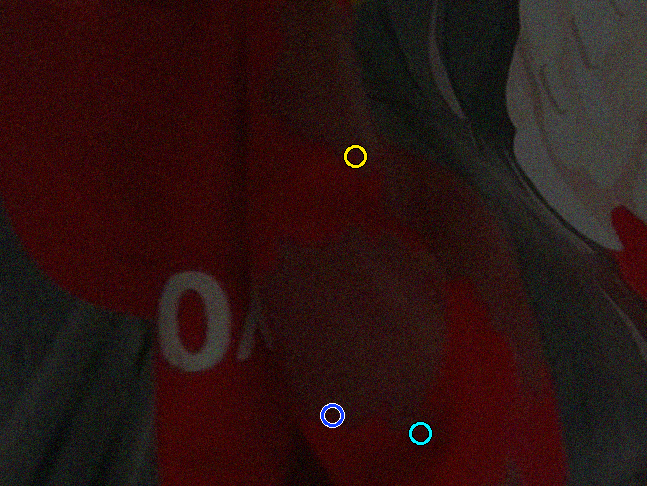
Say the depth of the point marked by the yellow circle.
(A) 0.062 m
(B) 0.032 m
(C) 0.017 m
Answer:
A
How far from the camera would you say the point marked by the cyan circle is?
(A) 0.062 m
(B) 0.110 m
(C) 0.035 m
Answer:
A
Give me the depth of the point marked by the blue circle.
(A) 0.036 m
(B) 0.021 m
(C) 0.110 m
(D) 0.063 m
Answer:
D
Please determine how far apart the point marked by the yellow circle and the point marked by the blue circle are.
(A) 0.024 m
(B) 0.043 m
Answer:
A
